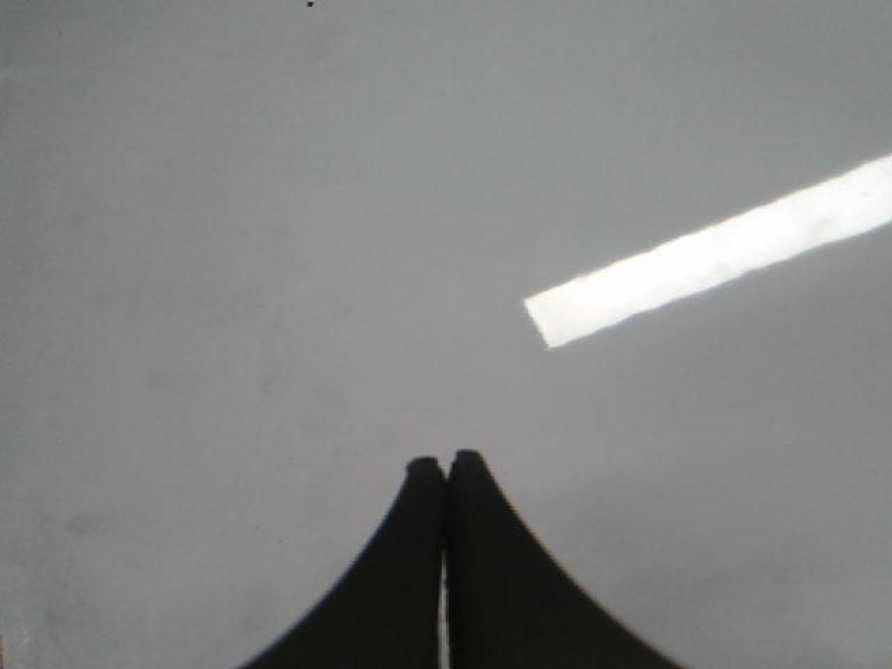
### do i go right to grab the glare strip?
yes

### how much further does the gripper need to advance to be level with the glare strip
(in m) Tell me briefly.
Looks like 0.157 meters.

